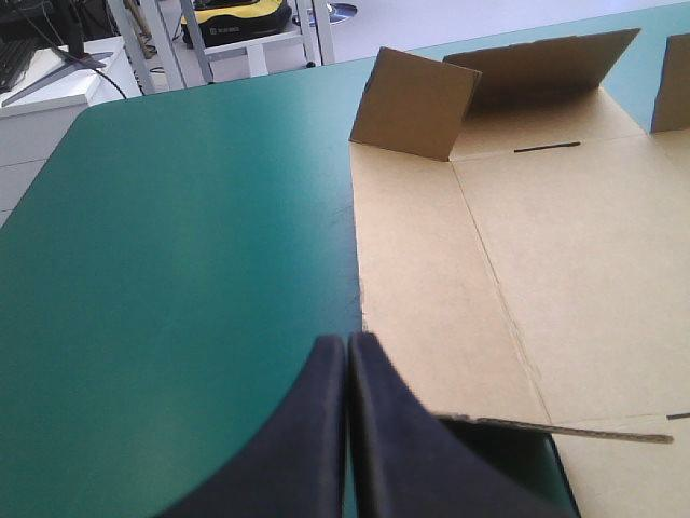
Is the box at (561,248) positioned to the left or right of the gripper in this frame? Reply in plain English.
Pretty sure it's right.
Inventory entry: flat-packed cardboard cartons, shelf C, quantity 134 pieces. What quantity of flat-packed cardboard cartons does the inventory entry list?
134 pieces
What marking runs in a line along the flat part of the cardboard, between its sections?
A fold crease
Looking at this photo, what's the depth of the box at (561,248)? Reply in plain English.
That's 38.4 centimeters.
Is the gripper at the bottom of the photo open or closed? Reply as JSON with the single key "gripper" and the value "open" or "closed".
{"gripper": "closed"}
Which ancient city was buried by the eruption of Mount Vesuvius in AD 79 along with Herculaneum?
Pompeii
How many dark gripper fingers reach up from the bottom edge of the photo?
Two
